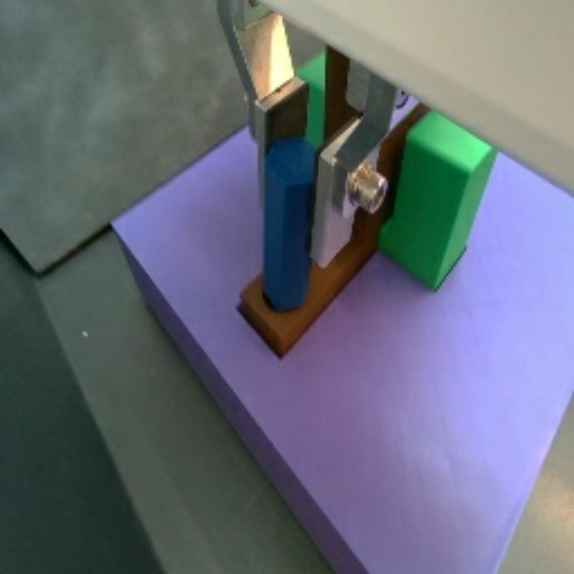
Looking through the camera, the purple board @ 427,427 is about 14.3 cm away.
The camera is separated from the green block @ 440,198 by 15.2 cm.
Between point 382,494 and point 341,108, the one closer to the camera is point 382,494.
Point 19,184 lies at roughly 26.7 cm from the camera.
